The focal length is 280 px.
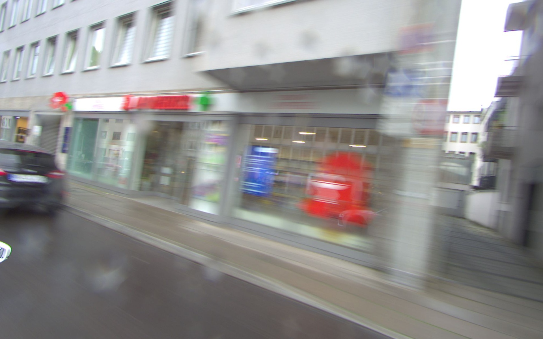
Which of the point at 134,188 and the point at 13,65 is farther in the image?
the point at 13,65

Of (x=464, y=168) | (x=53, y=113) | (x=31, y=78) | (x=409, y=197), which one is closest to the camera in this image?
(x=409, y=197)

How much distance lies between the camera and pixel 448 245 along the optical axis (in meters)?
8.90

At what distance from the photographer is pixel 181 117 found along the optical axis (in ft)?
27.4

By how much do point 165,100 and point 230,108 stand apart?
8.29 feet

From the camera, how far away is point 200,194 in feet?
24.4

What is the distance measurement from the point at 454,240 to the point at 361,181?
726 centimetres

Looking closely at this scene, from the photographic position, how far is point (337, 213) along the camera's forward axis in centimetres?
693

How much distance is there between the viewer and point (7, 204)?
17.6ft

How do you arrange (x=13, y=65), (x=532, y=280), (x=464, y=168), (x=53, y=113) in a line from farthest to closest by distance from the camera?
(x=464, y=168), (x=13, y=65), (x=53, y=113), (x=532, y=280)

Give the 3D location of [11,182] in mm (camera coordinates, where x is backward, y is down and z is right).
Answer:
(-4999, 94, -4675)

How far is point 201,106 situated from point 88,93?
22.5 ft

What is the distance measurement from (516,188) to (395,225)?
10424 millimetres

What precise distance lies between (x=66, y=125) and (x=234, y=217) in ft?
32.4

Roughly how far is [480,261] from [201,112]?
8.25 m

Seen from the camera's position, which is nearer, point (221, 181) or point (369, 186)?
point (221, 181)

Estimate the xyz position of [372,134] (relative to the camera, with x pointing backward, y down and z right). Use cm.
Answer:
(-809, -119, 288)

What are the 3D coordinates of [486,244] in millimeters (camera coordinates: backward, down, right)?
(-10482, 2425, 8021)

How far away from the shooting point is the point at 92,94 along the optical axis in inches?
438

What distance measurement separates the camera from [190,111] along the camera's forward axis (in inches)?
318

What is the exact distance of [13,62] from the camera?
16.2m

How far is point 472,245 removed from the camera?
31.1ft
